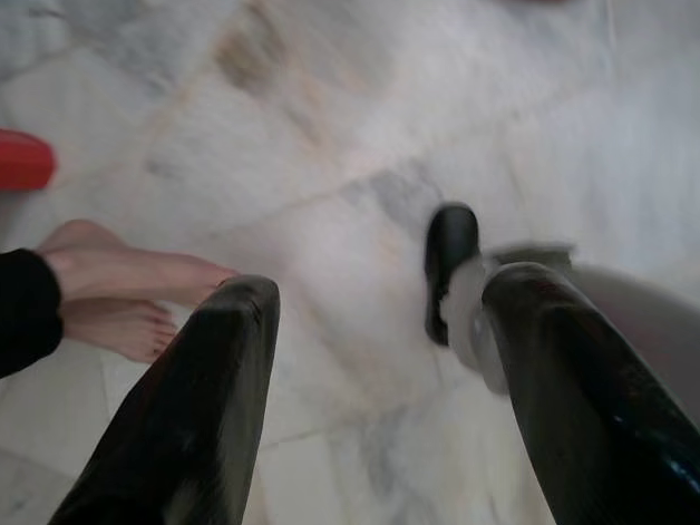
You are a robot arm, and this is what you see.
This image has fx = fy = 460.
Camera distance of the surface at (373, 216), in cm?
roughly 61.4 centimetres

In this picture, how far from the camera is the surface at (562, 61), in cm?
roughly 57.6 centimetres

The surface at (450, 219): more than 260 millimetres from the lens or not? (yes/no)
yes

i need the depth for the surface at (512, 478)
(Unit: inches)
roughly 24.8 inches

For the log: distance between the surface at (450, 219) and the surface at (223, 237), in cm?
roughly 31.8 centimetres

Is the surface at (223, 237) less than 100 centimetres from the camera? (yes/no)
yes

